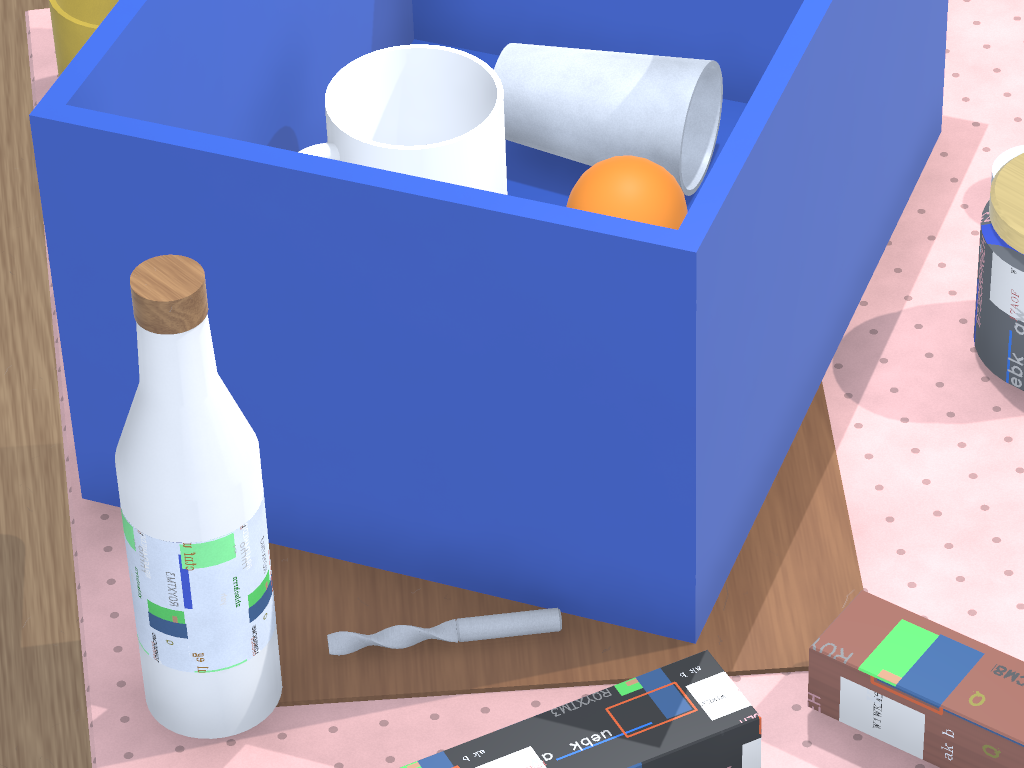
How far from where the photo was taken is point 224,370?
1678 millimetres

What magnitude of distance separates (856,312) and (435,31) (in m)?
0.31

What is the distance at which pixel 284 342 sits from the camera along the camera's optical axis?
1654 mm

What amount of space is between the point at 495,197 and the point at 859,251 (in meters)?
0.32

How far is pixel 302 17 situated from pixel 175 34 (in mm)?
156

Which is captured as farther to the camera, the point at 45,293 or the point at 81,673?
the point at 45,293

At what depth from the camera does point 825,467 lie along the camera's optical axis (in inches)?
69.53

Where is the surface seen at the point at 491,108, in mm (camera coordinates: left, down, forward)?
(10, -135, 1859)

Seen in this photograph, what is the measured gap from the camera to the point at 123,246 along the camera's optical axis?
1652 millimetres

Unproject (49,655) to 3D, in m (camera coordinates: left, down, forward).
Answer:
(0.310, 0.182, 2.550)

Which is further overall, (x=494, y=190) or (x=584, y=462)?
(x=494, y=190)

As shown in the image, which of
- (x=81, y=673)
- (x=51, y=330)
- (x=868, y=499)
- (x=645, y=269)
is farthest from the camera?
(x=51, y=330)

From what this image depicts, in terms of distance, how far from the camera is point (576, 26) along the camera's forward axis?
199.0cm

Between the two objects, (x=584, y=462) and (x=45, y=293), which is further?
(x=45, y=293)

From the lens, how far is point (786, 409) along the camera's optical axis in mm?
1754

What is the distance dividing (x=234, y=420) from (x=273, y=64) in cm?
33.5

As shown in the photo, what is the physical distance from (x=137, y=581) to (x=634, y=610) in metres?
0.23

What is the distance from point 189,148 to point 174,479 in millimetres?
147

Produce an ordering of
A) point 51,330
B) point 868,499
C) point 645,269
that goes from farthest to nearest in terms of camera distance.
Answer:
point 51,330 > point 868,499 > point 645,269

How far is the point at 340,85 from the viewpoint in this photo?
185.0 cm

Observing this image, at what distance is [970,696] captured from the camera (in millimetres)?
1597

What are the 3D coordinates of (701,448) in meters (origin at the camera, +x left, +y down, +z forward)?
(-0.080, 0.027, 1.614)

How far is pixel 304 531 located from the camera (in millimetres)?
1725
